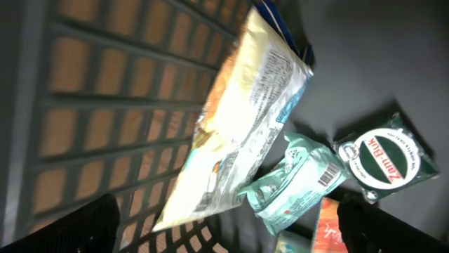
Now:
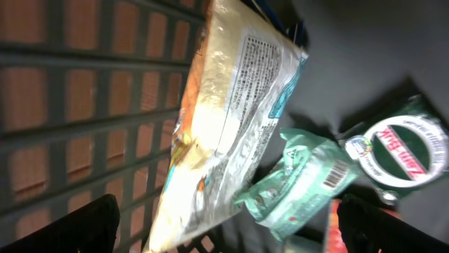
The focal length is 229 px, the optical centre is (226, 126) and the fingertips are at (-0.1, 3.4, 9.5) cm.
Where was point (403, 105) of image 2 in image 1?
[388, 119]
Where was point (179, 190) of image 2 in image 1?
[197, 169]
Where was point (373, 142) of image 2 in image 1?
[361, 149]
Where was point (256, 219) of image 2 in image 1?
[255, 210]
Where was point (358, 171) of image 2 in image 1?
[347, 173]
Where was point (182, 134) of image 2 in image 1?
[205, 123]
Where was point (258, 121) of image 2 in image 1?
[267, 122]
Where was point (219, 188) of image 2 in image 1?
[228, 176]
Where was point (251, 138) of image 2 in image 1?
[260, 136]
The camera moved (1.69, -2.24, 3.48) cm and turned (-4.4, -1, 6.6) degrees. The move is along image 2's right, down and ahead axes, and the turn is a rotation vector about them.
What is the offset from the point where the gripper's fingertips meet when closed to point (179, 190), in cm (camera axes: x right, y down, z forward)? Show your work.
Match in image 1: (197, 169)
Lens distortion: small
Corrected for the turn = (197, 169) rotated by (4.4, 1, -6.6) degrees = (205, 154)
Shift in y = 154 - 190 = -36 px
Pixels from centre = 154 - 126 = 28 px
Depth = (focal length · move down - pixels from centre · move ahead) / shift = (229 · (-2.24) - 28 · 3.48) / (-36) = (-512.96 - 97.44) / (-36) = -610.4 / (-36) = 17.0 cm
Right of the camera = (x - centre x) · depth / focal length = (179 - 226) · 17.0 / 229 = -3.5 cm
Down from the camera = (y - centre y) · depth / focal length = (190 - 126) · 17.0 / 229 = 4.8 cm
Offset = (right, down, depth) - fingertips = (-3.5, 4.8, 17.0) - (-0.1, 3.4, 9.5) = (-3.4, 1.4, 7.5) cm
Between the fingers? no
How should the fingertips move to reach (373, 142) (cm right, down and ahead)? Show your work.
Match in image 1: (361, 149)
Lens distortion: small
Corrected for the turn = (361, 149) rotated by (4.4, 1, -6.6) degrees = (367, 116)
Shift in y = 116 - 142 = -26 px
Pixels from centre = 116 - 126 = -10 px
Depth = (focal length · move down - pixels from centre · move ahead) / shift = (229 · (-2.24) - (-10) · 3.48) / (-26) = (-512.96 - (-34.8)) / (-26) = -478.16 / (-26) = 18.4 cm
Right of the camera ≈ 12.0 cm
Down from the camera ≈ 1.2 cm
Offset = (right, down, depth) - fingertips = (12.0, 1.2, 18.4) - (-0.1, 3.4, 9.5) = (12.1, -2.2, 8.9) cm
Between the fingers? no
